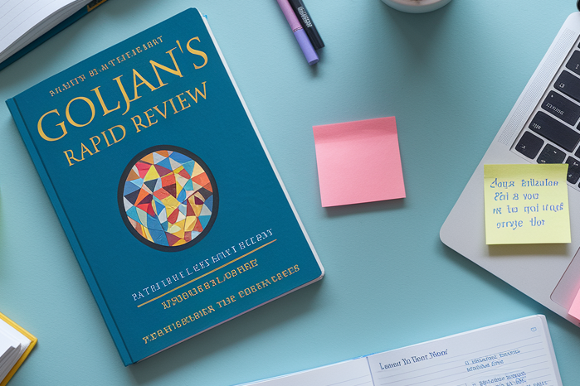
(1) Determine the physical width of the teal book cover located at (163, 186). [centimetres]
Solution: About 16.2 cm.
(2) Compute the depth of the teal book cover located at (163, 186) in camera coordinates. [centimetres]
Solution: Approximately 55.3 cm.
